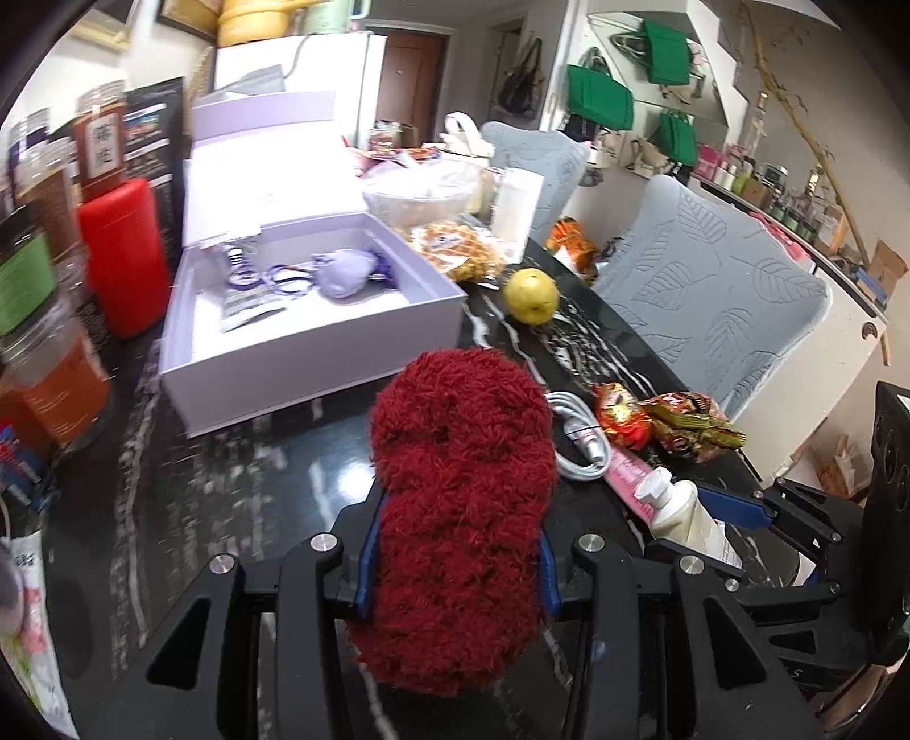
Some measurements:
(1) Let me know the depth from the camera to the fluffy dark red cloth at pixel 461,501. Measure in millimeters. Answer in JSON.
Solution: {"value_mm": 83}
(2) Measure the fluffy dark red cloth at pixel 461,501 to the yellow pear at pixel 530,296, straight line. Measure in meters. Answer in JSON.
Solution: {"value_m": 0.264}
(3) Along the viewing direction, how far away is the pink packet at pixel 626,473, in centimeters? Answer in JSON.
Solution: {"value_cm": 21.7}
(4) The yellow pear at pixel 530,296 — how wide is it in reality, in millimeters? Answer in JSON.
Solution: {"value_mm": 58}
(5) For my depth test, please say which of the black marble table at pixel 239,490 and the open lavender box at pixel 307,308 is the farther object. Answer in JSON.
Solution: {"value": "open lavender box"}
